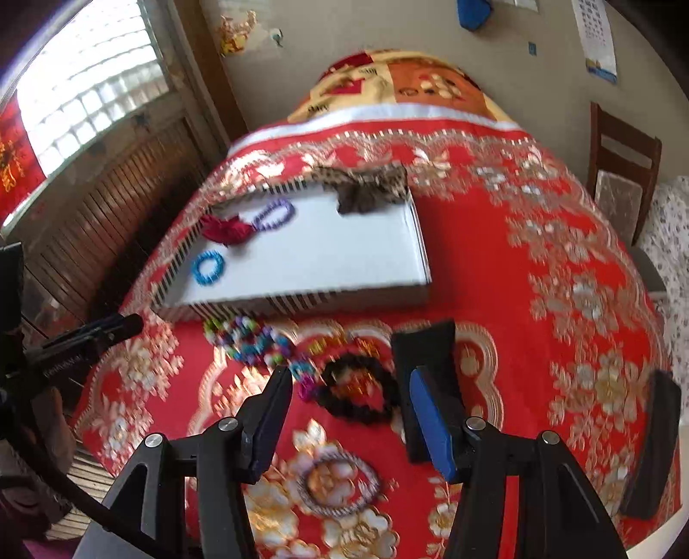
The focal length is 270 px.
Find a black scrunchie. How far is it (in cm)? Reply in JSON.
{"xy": [364, 414], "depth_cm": 19.0}
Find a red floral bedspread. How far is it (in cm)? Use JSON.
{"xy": [560, 340], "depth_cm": 19.1}
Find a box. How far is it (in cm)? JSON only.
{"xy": [328, 261], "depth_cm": 30.0}
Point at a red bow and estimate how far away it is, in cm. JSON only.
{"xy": [226, 231], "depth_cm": 34.3}
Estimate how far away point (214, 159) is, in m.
0.71
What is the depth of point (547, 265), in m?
0.24
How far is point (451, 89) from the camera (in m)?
0.46
